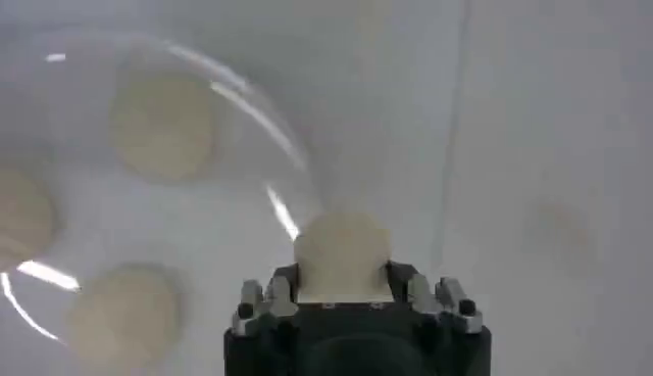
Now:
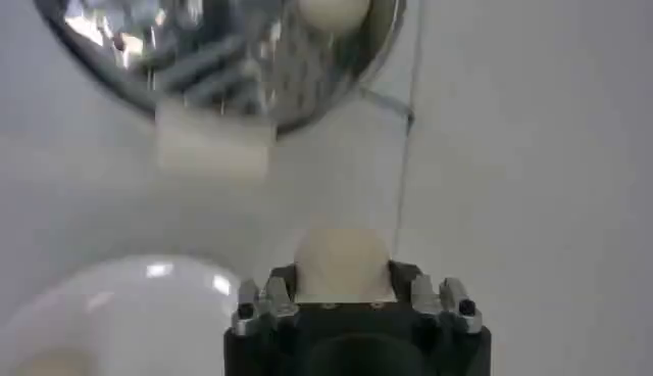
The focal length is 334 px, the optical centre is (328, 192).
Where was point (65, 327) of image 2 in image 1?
[3, 132]
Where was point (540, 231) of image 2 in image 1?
[632, 95]
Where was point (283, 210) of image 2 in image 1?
[311, 13]
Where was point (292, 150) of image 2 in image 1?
out of view
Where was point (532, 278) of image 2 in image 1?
[616, 153]
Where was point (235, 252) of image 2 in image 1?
[246, 63]
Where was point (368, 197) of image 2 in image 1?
[425, 14]
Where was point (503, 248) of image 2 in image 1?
[586, 110]
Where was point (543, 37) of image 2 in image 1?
out of view
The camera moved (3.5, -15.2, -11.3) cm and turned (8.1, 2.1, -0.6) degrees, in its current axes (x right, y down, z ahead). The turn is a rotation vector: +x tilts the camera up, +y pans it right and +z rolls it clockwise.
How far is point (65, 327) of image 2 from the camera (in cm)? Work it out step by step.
Match in image 1: (3, 132)
Lens distortion: small
Without the rotation = (3, 132) rotated by (-8.1, -2.1, 0.6) degrees = (-16, 175)
Parallax in y = 175 − 327 = -152 px
Pixels from centre = 175 − 192 = -17 px
Depth = (focal length × move down − pixels from centre × move ahead) ÷ parallax = (334 × (-15.2) − (-17) × (-11.3)) ÷ (-152) = (-5076.8 − 192.1) ÷ (-152) = -5268.9 ÷ (-152) = 34.7 cm
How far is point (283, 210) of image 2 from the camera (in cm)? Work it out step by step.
Match in image 1: (311, 13)
Lens distortion: small
Without the rotation = (311, 13) rotated by (-8.1, -2.1, 0.6) degrees = (302, 69)
Parallax in y = 69 − 210 = -141 px
Pixels from centre = 69 − 192 = -123 px
Depth = (focal length × move down − pixels from centre × move ahead) ÷ parallax = (334 × (-15.2) − (-123) × (-11.3)) ÷ (-141) = (-5076.8 − 1389.9) ÷ (-141) = -6466.7 ÷ (-141) = 45.9 cm
